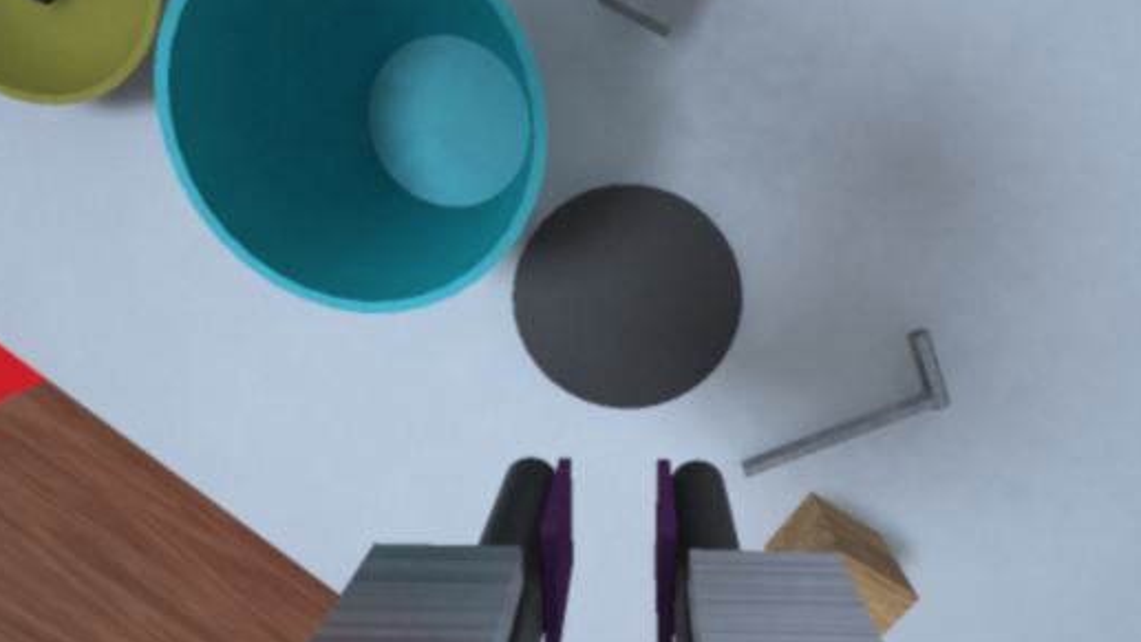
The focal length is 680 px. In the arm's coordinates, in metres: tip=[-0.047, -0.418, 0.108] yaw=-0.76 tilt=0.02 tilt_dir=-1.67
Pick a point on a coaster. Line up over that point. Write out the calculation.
Coaster: at (627, 296)
Going straight down, the gripper lands at: (622, 316)
Offset right in the picture ≈ 0.002 m
Offset up in the picture ≈ 0.008 m
Picture right, in the arm's axes = (cos(yaw), sin(yaw)) = (cos(-0.76), sin(-0.76)) = (0.725, -0.689)
Picture up, in the arm's axes = (-sin(yaw), cos(yaw)) = (0.689, 0.725)
Move = offset right * picture right + offset up * picture up = 0.002 * (0.725, -0.689) + 0.008 * (0.689, 0.725) = (0.007, 0.004) m
New position = tip + move = (-0.047, -0.418) + (0.007, 0.004) = (-0.040, -0.414) m
Length of the move = sqrt(0.007^2 + 0.004^2) = 0.008 m
Already lined up (within 0.02 m)? 0.008 < 0.02, so yes
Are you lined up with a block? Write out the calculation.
Block: at (859, 552)
Going straight down, the gripper lands at: (622, 316)
Offset right in the picture ≈ 0.094 m
Offset up in the picture ≈ -0.086 m
Picture right, in the arm's axes = (cos(yaw), sin(yaw)) = (cos(-0.76), sin(-0.76)) = (0.725, -0.689)
Picture up, in the arm's axes = (-sin(yaw), cos(yaw)) = (0.689, 0.725)
Move = offset right * picture right + offset up * picture up = 0.094 * (0.725, -0.689) + (-0.086) * (0.689, 0.725) = (0.009, -0.127) m
New position = tip + move = (-0.047, -0.418) + (0.009, -0.127) = (-0.038, -0.545) m
Length of the move = sqrt(0.009^2 + (-0.127)^2) = 0.127 m
Lined up (within 0.02 m)? 0.127 >= 0.02, so no
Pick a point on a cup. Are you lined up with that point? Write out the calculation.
Cup: at (349, 104)
Going straight down, the gripper lands at: (622, 316)
Offset right in the picture ≈ -0.092 m
Offset up in the picture ≈ 0.077 m
Picture right, in the arm's axes = (cos(yaw), sin(yaw)) = (cos(-0.76), sin(-0.76)) = (0.725, -0.689)
Picture up, in the arm's axes = (-sin(yaw), cos(yaw)) = (0.689, 0.725)
Move = offset right * picture right + offset up * picture up = -0.092 * (0.725, -0.689) + 0.077 * (0.689, 0.725) = (-0.014, 0.119) m
New position = tip + move = (-0.047, -0.418) + (-0.014, 0.119) = (-0.061, -0.299) m
Length of the move = sqrt((-0.014)^2 + 0.119^2) = 0.120 m
Lined up (within 0.02 m)? 0.120 >= 0.02, so no
